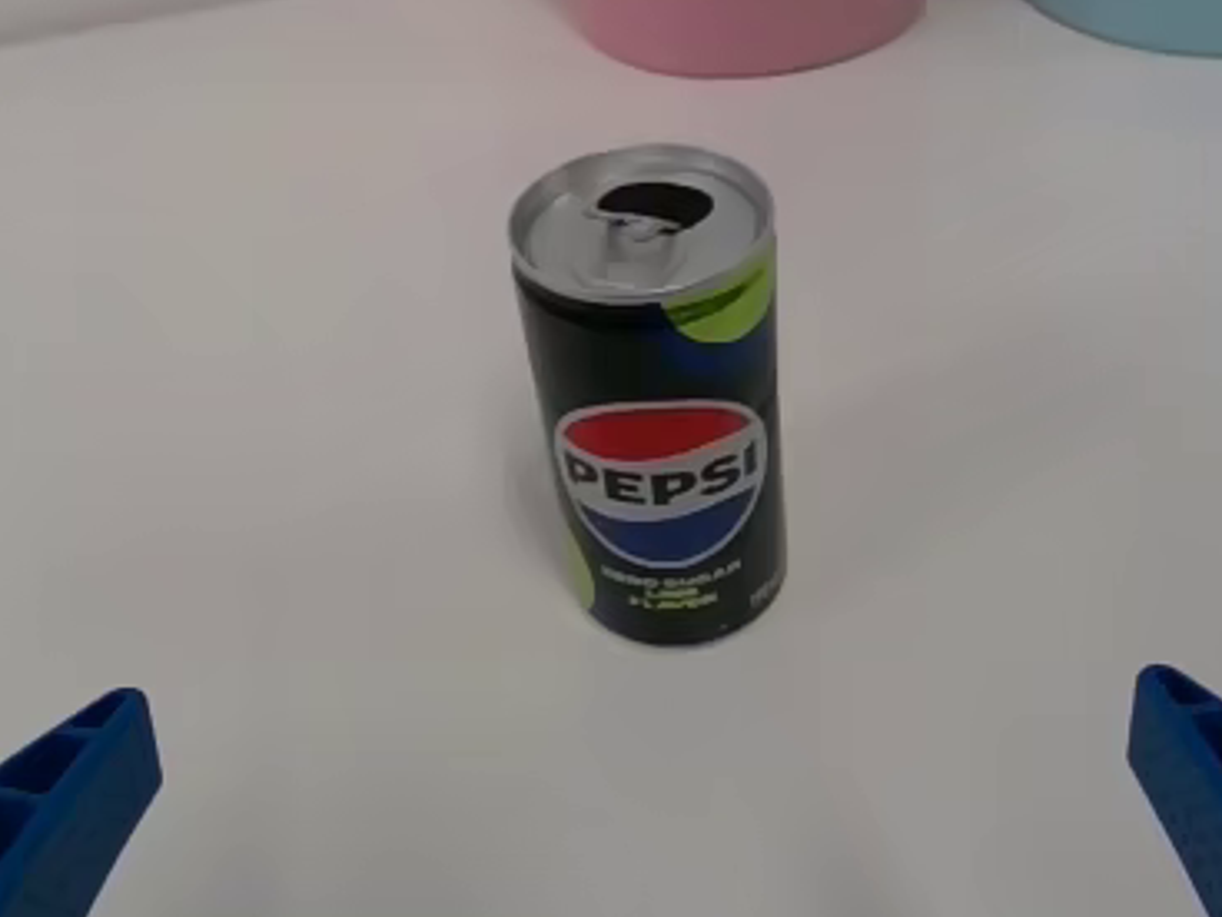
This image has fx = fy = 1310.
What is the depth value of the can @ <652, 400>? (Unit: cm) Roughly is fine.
25 cm

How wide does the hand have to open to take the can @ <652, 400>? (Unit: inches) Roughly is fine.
2 in

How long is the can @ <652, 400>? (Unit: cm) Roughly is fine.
11 cm

